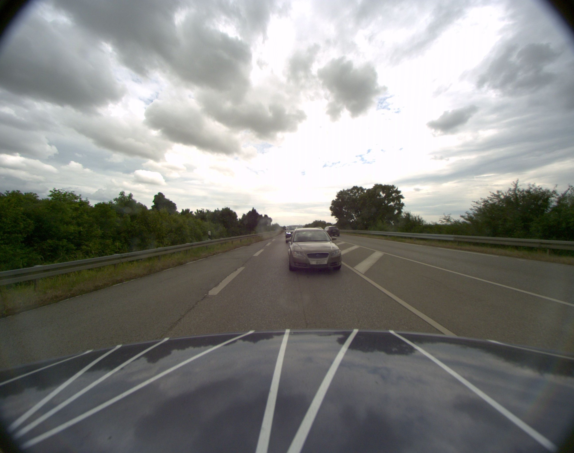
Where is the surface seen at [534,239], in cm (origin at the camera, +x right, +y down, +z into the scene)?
(1143, 49, 934)

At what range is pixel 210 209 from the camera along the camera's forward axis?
7355cm

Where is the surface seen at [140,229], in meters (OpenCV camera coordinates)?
(-13.43, 0.08, 18.30)

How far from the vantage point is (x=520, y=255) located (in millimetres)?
8568

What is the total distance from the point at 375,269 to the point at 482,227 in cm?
973

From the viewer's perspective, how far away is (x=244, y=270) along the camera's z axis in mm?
7773

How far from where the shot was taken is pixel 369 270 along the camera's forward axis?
719 centimetres

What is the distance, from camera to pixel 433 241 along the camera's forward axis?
16083mm

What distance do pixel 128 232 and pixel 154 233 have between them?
2032mm

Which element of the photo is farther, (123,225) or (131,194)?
(131,194)

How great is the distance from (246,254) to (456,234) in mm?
14542

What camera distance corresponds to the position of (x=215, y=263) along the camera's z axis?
9.54 m

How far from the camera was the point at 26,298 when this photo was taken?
469 centimetres

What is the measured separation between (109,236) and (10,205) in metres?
5.01

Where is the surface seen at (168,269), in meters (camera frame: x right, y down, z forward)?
(-4.88, 1.65, 8.23)

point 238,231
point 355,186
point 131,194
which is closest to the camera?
point 131,194

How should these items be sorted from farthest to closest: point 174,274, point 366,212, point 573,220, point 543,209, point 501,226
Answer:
point 366,212
point 501,226
point 543,209
point 573,220
point 174,274

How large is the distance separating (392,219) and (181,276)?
32017 millimetres

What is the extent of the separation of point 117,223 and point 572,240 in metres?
29.0

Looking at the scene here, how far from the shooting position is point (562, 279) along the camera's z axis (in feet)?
17.7

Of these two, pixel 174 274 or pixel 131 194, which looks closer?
pixel 174 274

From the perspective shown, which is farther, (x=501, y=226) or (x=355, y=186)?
(x=355, y=186)

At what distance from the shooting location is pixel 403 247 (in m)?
13.5
